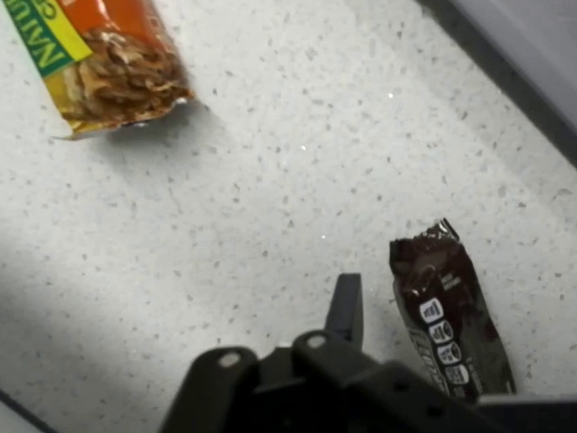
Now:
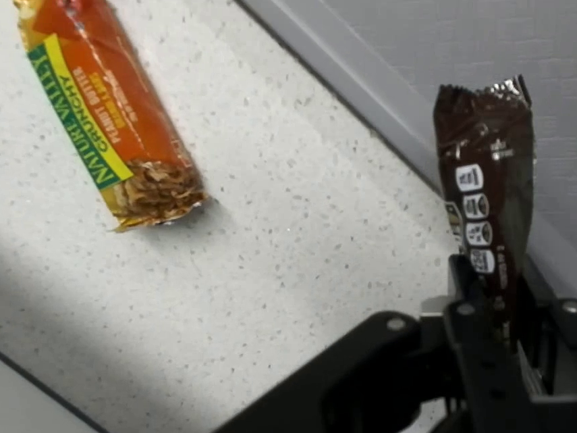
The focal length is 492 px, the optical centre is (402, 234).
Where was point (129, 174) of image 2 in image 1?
[86, 52]
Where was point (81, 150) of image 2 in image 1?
[19, 18]
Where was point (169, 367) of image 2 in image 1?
[134, 337]
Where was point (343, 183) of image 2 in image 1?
[381, 82]
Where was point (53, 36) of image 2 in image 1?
out of view
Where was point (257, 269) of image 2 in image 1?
[258, 203]
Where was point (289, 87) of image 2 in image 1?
out of view
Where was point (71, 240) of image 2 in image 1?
[5, 164]
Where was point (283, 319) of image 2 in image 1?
[289, 271]
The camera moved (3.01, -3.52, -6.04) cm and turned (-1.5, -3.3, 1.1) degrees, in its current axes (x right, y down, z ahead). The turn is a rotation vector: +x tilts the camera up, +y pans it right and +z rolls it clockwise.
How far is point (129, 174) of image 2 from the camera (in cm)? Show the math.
Match in image 1: (86, 52)
Lens distortion: small
Corrected for the turn = (86, 52) rotated by (1.5, 3.3, -1.1) degrees = (118, 50)
Shift in y = 50 − 174 = -124 px
Pixels from centre = 50 − 234 = -184 px
Depth = (focal length × move down − pixels from centre × move ahead) ÷ shift = (492 × (-3.52) − (-184) × (-6.04)) ÷ (-124) = (-1731.84 − 1111.36) ÷ (-124) = -2843.2 ÷ (-124) = 22.9 cm
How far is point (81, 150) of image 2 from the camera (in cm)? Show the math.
Match in image 1: (19, 18)
Lens distortion: small
Corrected for the turn = (19, 18) rotated by (1.5, 3.3, -1.1) degrees = (55, 19)
Shift in y = 19 − 150 = -131 px
Pixels from centre = 19 − 234 = -215 px
Depth = (focal length × move down − pixels from centre × move ahead) ÷ shift = (492 × (-3.52) − (-215) × (-6.04)) ÷ (-131) = (-1731.84 − 1298.6) ÷ (-131) = -3030.44 ÷ (-131) = 23.1 cm
